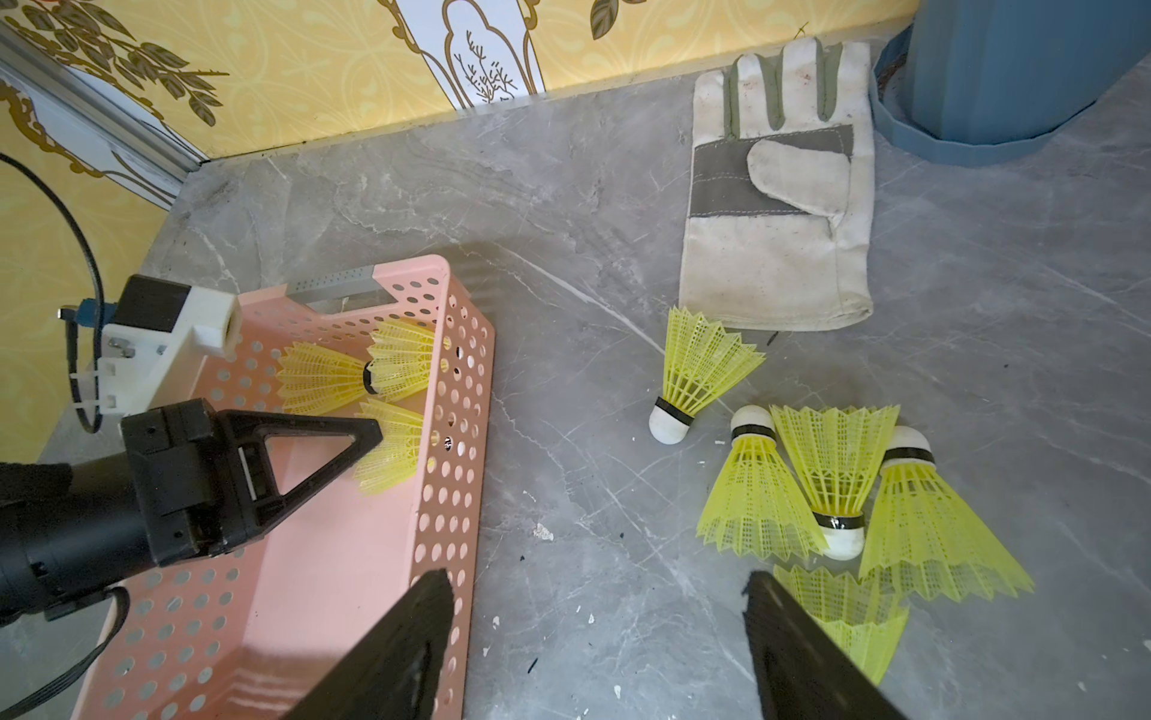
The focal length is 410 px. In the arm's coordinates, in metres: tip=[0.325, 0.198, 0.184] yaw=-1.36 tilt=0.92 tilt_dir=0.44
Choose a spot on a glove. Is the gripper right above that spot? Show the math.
Glove: pixel (777, 233)
Spot straight below the gripper: (669, 572)
Error right in the image ~ 0.097 m
Error up in the image ~ 0.219 m
Image right, in the arm's axes = (cos(yaw), sin(yaw)) = (cos(-1.36), sin(-1.36)) = (0.209, -0.978)
Image up, in the arm's axes = (-sin(yaw), cos(yaw)) = (0.978, 0.209)
Move = error right * image right + error up * image up = 0.097 * (0.209, -0.978) + 0.219 * (0.978, 0.209) = (0.234, -0.049) m
Target = tip + move = (0.325, 0.198) + (0.234, -0.049) = (0.559, 0.149) m
Length of the move = sqrt(0.234**2 + (-0.049)**2) = 0.239 m
Lined up (within 0.02 m)? 0.239 >= 0.02, so no
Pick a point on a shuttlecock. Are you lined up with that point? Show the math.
Shuttlecock: pixel (933, 551)
Spot straight below the gripper: (669, 572)
Error right in the image ~ 0.123 m
Error up in the image ~ 0.011 m
Image right, in the arm's axes = (cos(yaw), sin(yaw)) = (cos(-1.36), sin(-1.36)) = (0.209, -0.978)
Image up, in the arm's axes = (-sin(yaw), cos(yaw)) = (0.978, 0.209)
Move = error right * image right + error up * image up = 0.123 * (0.209, -0.978) + 0.011 * (0.978, 0.209) = (0.036, -0.118) m
Target = tip + move = (0.325, 0.198) + (0.036, -0.118) = (0.361, 0.080) m
Length of the move = sqrt(0.036**2 + (-0.118)**2) = 0.123 m
Lined up (within 0.02 m)? 0.123 >= 0.02, so no
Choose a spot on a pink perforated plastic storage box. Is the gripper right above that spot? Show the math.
Pink perforated plastic storage box: pixel (241, 626)
Spot straight below the gripper: (669, 572)
Error right in the image ~ -0.325 m
Error up in the image ~ -0.041 m
Image right, in the arm's axes = (cos(yaw), sin(yaw)) = (cos(-1.36), sin(-1.36)) = (0.209, -0.978)
Image up, in the arm's axes = (-sin(yaw), cos(yaw)) = (0.978, 0.209)
Move = error right * image right + error up * image up = -0.325 * (0.209, -0.978) + (-0.041) * (0.978, 0.209) = (-0.108, 0.309) m
Target = tip + move = (0.325, 0.198) + (-0.108, 0.309) = (0.217, 0.507) m
Length of the move = sqrt((-0.108)**2 + 0.309**2) = 0.327 m
Lined up (within 0.02 m)? 0.327 >= 0.02, so no
